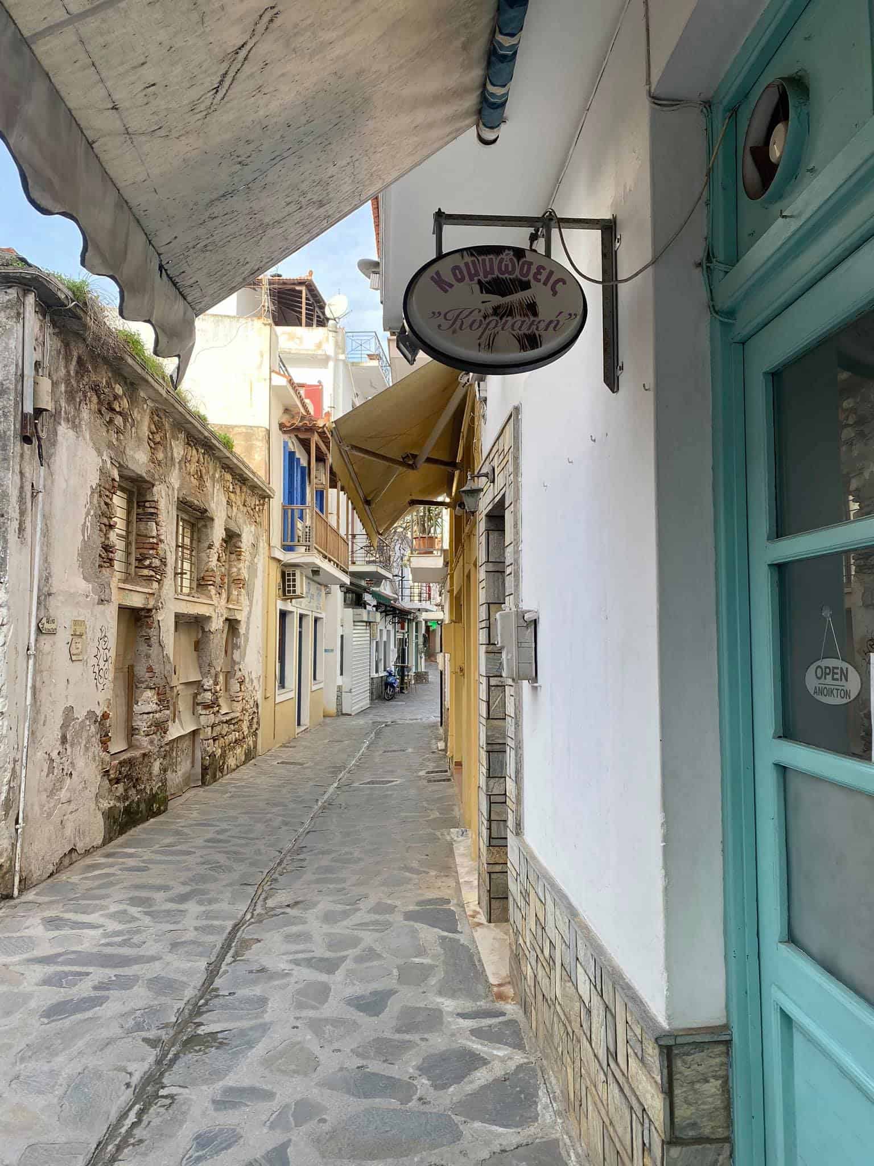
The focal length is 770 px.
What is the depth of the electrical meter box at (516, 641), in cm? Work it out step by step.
Edges: (517, 609), (516, 682)
Physical size ~ 35.0 cm
Apparent size = sqrt((517 - 516)**2 + (682 - 609)**2) = 73 px
Distance = focal length * physical size / apparent size = 770 * 35.0 / 73 = 369.2 cm
